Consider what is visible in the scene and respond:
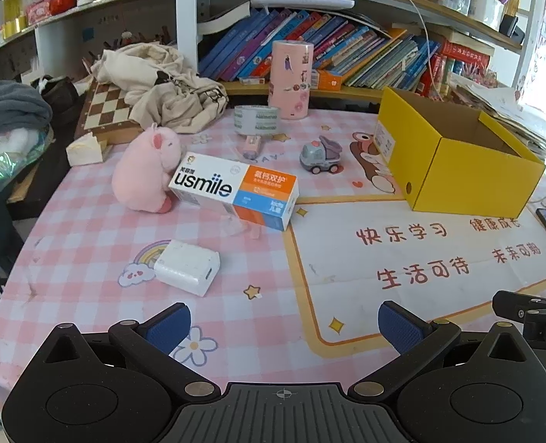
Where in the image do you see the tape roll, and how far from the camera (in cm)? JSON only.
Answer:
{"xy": [256, 119], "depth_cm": 46.1}

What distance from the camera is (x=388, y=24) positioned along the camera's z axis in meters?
0.657

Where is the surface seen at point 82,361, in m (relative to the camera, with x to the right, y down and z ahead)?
(-0.055, 0.038, 0.061)

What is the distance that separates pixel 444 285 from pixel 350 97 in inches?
20.88

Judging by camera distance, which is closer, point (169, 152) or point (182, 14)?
point (169, 152)

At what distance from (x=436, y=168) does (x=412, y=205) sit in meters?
0.069

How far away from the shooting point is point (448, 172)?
33.1 cm

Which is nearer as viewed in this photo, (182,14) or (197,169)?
(197,169)

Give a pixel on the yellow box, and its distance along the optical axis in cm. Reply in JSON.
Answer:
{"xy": [459, 161], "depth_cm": 31.8}

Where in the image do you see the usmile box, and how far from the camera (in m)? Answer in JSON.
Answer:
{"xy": [234, 192], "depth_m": 0.317}

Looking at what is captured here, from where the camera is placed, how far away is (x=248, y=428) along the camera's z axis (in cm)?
4.6

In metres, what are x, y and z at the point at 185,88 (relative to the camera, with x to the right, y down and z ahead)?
(-0.181, -0.274, 0.530)

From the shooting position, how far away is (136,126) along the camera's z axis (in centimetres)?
46.7

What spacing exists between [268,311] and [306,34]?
64.4 cm

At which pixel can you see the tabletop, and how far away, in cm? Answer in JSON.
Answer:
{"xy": [91, 239], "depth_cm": 31.3}

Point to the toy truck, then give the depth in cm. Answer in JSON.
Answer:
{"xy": [320, 156], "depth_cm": 41.4}

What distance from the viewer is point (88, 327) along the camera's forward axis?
0.227 metres

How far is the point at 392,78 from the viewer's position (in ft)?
2.246

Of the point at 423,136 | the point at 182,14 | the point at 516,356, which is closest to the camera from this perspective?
the point at 516,356

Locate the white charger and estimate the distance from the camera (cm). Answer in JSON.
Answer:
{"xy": [188, 268], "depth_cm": 25.7}

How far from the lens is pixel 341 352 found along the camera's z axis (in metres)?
0.228

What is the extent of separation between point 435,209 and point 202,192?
321mm

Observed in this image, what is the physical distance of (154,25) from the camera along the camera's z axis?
670 mm
